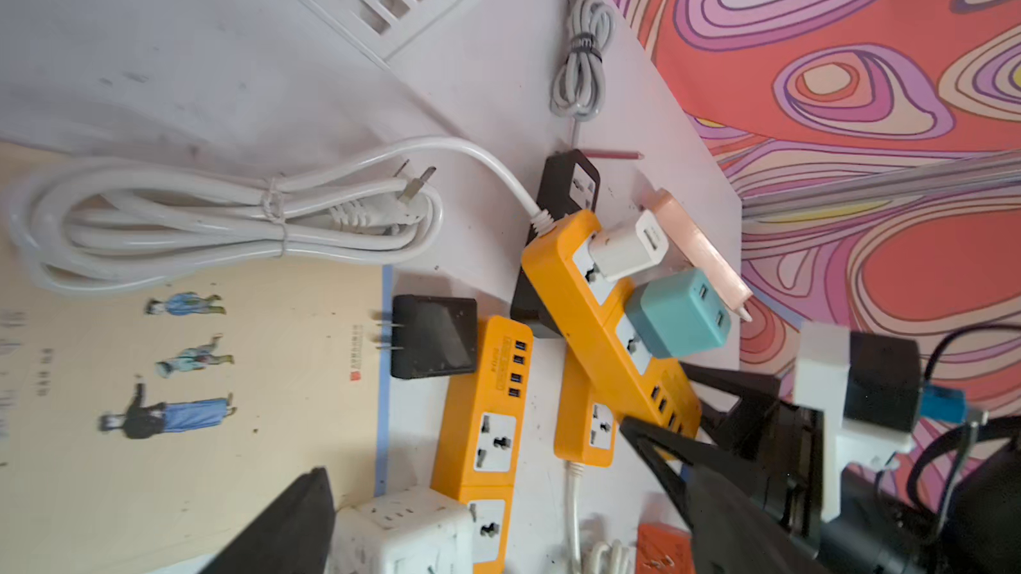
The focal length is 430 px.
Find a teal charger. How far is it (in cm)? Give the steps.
Position in the image: (676, 310)
Opposite edges: (636, 329), (722, 302)
Size in pixels = √((722 − 636)² + (329 − 302)²) = 90 px
Real size ≈ 5.2 cm
Depth = focal length × real size ÷ size in pixels = 430 × 5.2 ÷ 90 = 24.8 cm
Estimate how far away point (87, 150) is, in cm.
18.0
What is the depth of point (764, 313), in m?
0.811
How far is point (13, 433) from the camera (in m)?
0.159
